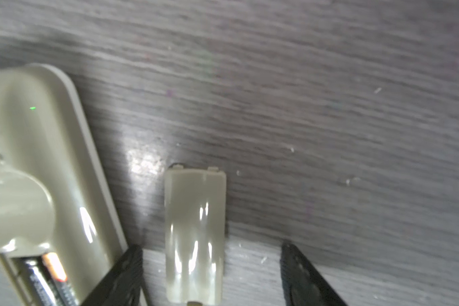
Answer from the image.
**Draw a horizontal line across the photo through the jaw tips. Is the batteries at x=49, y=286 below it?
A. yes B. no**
A

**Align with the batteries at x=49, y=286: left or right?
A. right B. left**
B

